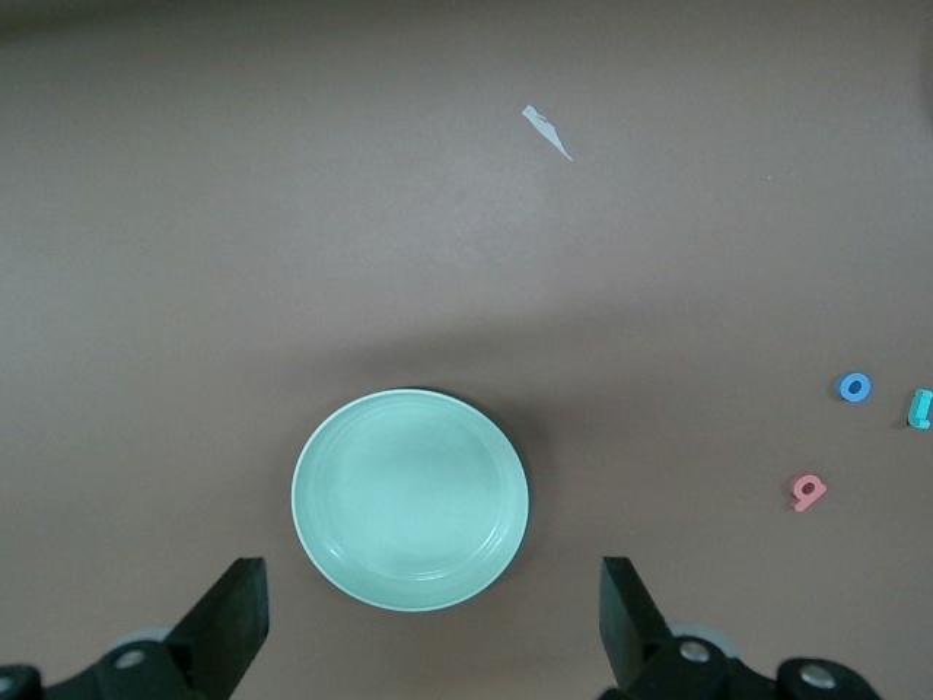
Q: How far should I advance the hand so its fingertips are level with the green plate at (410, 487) (inches)? Leave out the unit.
A: 12.6
Q: On which side, left or right, of the fingers is the green plate?
A: left
